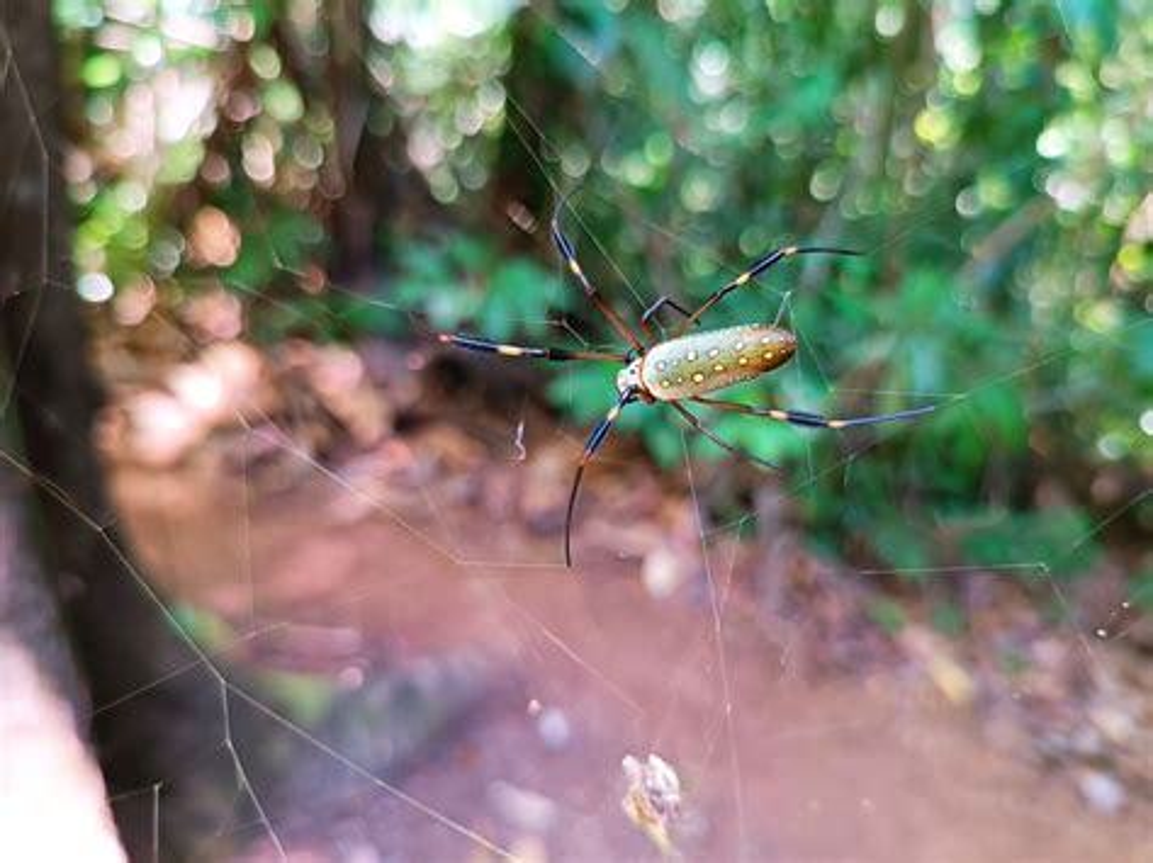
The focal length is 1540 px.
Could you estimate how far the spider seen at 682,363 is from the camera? 25.1 cm
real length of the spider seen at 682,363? 8.0 cm
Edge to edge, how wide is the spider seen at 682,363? 4.5 cm
